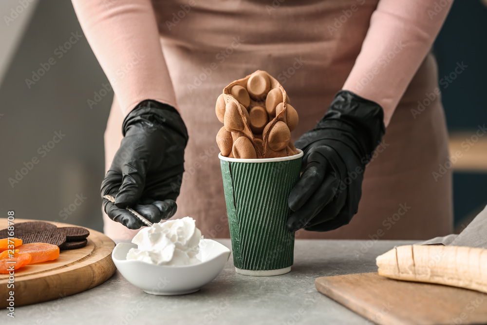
Is the chocolate cookie @ [44, 237] or is the white ceramic bowl @ [173, 274] the farther one from the camera? Format: JSON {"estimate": "chocolate cookie"}
I'm about to grab the bubble waffle @ [255, 119]. How wide is it, in centimetres? No need to be exact. Format: JSON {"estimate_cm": 9}
Would you say the black latex glove @ [335, 163] is wider than 6 centimeters? Format: JSON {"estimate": true}
Figure out the length of the chocolate cookie @ [44, 237]. Report lengths in centimetres. No need to be exact. Format: JSON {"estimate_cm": 6}
How long does the green paper cup @ [260, 212] measure from end to end, in centimetres? No need to be exact. Format: JSON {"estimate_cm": 13}
